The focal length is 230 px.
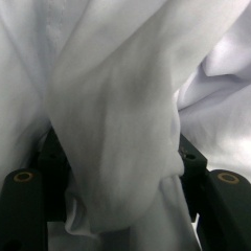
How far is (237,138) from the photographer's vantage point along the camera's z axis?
0.106 meters

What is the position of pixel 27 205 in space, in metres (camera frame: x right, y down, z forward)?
(-0.026, 0.021, 0.057)

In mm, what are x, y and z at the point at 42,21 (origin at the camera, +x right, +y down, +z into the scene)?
(-44, -55, 115)

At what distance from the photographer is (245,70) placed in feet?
0.392

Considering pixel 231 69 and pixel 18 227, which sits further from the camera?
pixel 231 69

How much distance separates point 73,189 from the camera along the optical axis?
8.0 cm

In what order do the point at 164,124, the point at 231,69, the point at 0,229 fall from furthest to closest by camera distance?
the point at 231,69 > the point at 164,124 > the point at 0,229

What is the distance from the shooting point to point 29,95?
100 millimetres

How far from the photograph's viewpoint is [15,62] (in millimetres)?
113

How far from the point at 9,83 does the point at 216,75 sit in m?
0.094

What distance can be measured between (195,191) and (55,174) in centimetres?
4.8

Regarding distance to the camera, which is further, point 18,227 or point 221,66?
point 221,66

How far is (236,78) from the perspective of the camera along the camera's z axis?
4.48 inches

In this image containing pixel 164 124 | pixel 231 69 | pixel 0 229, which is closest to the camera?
pixel 0 229

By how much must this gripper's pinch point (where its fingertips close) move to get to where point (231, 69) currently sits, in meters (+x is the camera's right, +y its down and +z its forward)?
(0.057, -0.034, 0.002)

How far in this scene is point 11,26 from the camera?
0.109m

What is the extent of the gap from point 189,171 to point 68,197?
4.3 centimetres

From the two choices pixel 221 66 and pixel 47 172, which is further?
pixel 221 66

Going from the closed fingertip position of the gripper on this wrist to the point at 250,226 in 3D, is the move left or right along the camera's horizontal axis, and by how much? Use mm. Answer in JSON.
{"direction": "right", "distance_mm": 36}

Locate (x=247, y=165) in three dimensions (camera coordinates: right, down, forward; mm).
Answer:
(54, 18, 110)

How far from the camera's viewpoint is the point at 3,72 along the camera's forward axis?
10.1 cm

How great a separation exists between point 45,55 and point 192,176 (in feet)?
0.304

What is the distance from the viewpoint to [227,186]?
0.235ft

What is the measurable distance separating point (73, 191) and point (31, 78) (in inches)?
2.23

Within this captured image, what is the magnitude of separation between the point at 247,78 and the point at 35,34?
0.107 meters

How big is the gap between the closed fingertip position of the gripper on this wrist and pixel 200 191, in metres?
0.048
